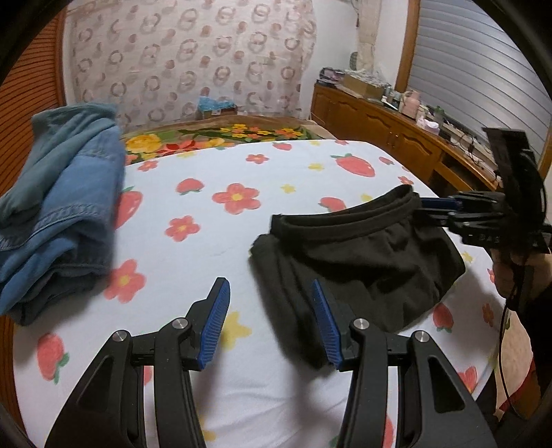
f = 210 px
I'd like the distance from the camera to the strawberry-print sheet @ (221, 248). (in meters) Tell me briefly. Looks like 0.174 m.
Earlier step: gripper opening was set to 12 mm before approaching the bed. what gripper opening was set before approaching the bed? 12 mm
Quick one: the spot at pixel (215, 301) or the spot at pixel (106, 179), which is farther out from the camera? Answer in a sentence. The spot at pixel (106, 179) is the more distant one.
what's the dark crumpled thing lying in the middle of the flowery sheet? a piece of black clothing
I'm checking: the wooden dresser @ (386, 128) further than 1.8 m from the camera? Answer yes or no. No.
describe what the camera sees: A black garment lies on a bed with a white floral and strawberry sheet, with dark gripper fingers at the bottom, another gripper at the right, and a wooden dresser and mirror behind.
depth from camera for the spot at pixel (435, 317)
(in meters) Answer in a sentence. I'd estimate 0.138 m.
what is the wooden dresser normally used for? storing clothes and other items
